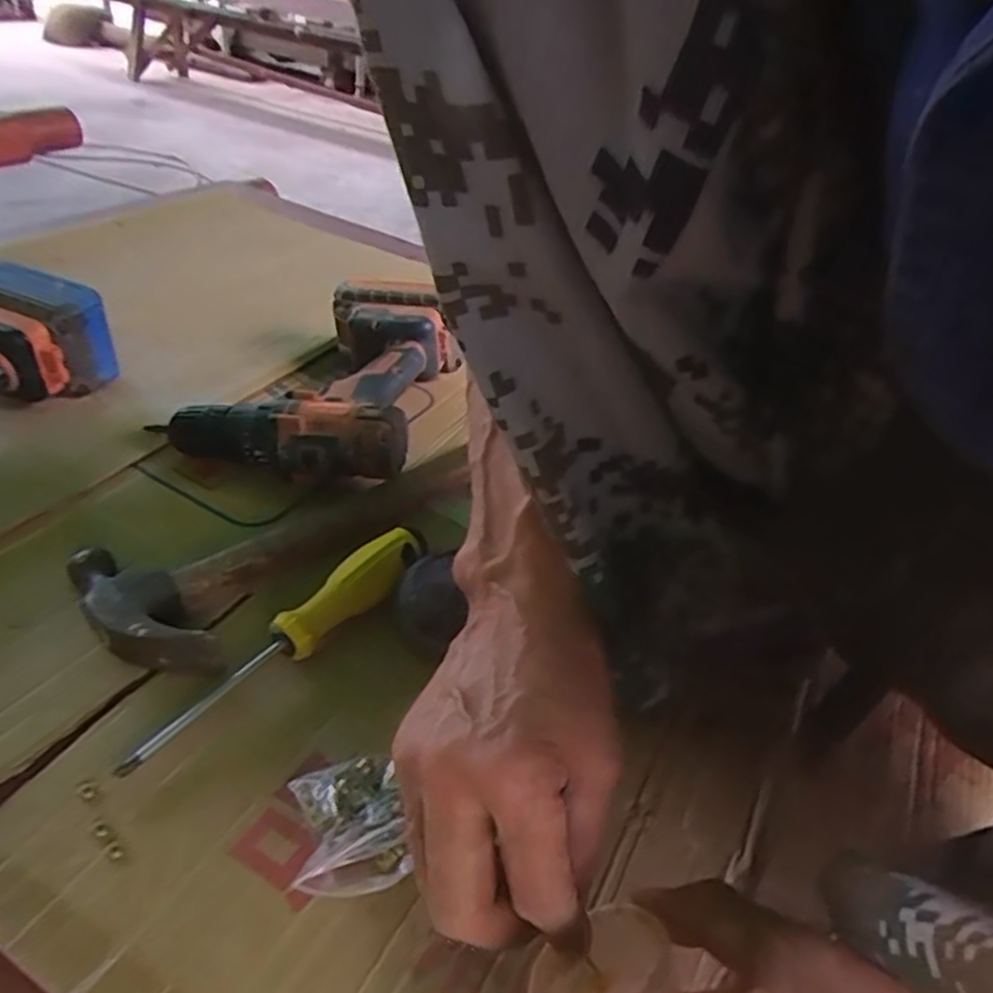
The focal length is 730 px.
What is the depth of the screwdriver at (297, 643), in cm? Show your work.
Edges: (124, 775), (417, 533)
Physical size parallel to the image plane ≈ 21.2 cm
Apparent size = √((417 - 124)² + (775 - 533)²) = 380 px
Depth = focal length · physical size / apparent size = 730 · 21.2 / 380 = 40.7 cm
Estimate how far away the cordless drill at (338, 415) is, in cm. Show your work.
Edges: (192, 457), (426, 285)
Physical size parallel to the image plane ≈ 22.9 cm
Apparent size = √((426 - 192)² + (457 - 285)²) = 290 px
Depth = focal length · physical size / apparent size = 730 · 22.9 / 290 = 57.6 cm
